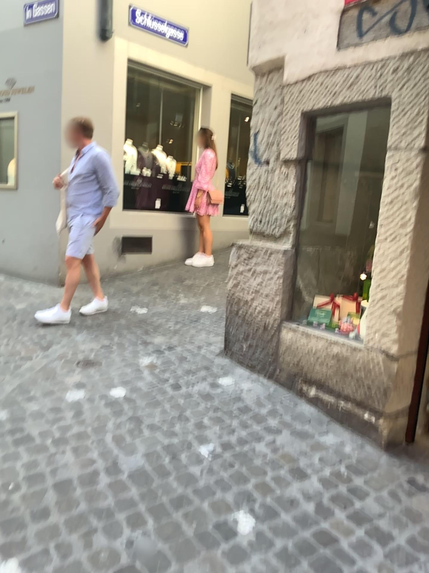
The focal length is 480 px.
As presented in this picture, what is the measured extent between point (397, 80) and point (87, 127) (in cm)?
267

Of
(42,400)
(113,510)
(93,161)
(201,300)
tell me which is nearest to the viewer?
(113,510)

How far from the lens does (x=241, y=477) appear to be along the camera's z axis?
2.14m

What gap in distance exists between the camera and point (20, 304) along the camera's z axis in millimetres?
4500

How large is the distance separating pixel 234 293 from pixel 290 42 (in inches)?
63.0

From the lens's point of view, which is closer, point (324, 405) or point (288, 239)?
point (324, 405)

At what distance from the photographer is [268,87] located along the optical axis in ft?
9.89

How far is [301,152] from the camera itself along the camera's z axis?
286 cm

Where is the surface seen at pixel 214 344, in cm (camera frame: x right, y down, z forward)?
(-1, 46, 367)

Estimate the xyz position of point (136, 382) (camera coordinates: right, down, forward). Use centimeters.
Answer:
(-49, 61, 296)

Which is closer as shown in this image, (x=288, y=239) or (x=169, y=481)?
(x=169, y=481)

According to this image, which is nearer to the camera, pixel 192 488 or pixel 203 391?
pixel 192 488

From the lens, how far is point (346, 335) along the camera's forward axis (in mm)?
2936

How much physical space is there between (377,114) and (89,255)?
2.65m

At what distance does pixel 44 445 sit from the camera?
2250 millimetres

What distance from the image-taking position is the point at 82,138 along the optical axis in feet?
13.2

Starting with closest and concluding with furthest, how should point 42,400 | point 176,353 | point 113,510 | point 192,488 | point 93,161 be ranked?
point 113,510 → point 192,488 → point 42,400 → point 176,353 → point 93,161

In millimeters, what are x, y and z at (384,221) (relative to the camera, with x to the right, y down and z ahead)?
(839, -314, 2361)

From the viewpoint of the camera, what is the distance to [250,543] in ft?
5.74

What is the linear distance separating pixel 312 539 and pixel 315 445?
2.17 feet

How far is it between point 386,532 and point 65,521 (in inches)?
49.3

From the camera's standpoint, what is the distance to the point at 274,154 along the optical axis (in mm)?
2975

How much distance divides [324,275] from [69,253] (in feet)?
7.23
